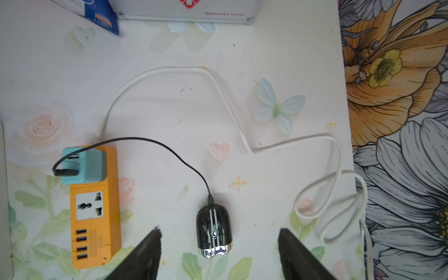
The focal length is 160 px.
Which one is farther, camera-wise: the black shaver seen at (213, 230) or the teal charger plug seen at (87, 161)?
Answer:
black shaver
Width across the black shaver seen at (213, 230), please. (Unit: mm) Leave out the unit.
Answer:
55
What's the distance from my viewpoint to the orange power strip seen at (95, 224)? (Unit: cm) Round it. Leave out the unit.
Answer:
22
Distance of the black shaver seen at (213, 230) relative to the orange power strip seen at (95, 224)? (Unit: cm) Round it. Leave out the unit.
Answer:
17
